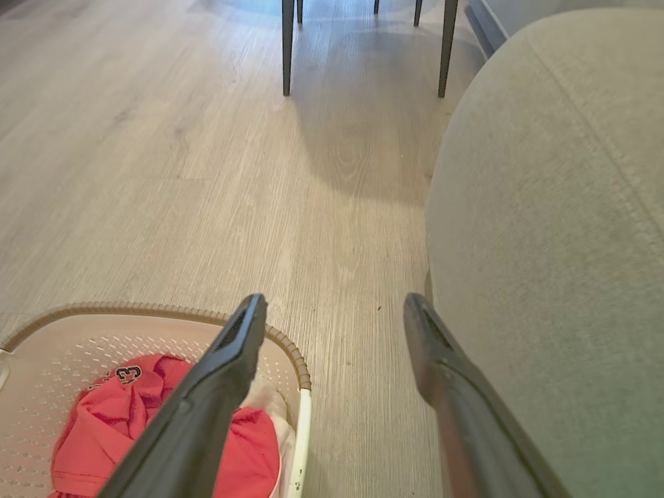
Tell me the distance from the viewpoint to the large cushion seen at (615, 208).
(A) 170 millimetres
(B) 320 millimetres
A

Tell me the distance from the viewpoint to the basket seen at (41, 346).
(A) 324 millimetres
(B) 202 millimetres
A

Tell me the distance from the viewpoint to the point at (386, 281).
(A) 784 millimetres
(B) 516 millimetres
B

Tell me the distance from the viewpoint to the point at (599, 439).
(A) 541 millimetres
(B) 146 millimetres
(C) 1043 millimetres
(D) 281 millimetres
B

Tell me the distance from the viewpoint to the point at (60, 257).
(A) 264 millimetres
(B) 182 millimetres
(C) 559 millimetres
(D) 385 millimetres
C

